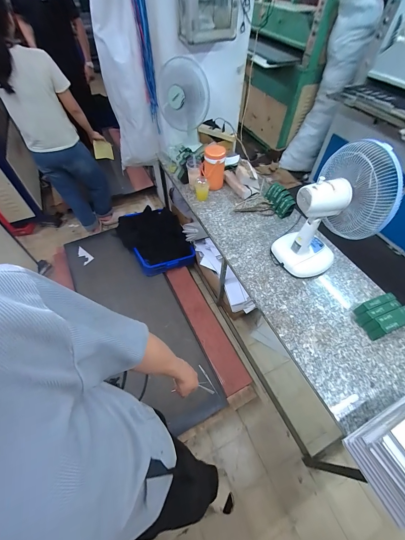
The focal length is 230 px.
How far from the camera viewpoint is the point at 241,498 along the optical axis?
3.970 ft

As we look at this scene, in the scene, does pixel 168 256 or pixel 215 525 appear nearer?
pixel 215 525

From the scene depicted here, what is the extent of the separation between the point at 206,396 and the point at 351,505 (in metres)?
0.893

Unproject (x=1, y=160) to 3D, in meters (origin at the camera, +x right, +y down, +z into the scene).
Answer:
(-1.575, -0.860, 1.831)

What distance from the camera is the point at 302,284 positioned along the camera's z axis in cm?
107.2

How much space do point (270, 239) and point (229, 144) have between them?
2.952ft

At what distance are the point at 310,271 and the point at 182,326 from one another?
81.9 cm

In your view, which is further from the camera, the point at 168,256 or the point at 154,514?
the point at 168,256

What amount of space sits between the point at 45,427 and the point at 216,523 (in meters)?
1.500

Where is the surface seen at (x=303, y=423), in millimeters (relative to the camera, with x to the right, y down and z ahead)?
(573, 872, 1350)

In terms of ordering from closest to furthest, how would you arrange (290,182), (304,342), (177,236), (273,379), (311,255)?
(304,342), (311,255), (273,379), (177,236), (290,182)

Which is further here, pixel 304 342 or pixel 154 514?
pixel 304 342

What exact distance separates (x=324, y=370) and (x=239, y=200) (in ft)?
3.250

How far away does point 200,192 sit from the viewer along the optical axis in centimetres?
141.1

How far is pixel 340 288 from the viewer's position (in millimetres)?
1061

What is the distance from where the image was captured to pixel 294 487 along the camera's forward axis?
1222 mm

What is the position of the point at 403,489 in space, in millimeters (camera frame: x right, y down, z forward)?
(470, 511, 557)

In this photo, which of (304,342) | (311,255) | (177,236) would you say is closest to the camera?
(304,342)

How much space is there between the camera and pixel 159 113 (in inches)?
62.38

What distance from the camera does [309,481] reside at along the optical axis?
121.9 centimetres

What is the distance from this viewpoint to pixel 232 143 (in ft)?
5.534

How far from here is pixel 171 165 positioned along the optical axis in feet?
5.157

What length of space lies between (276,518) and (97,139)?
2650mm
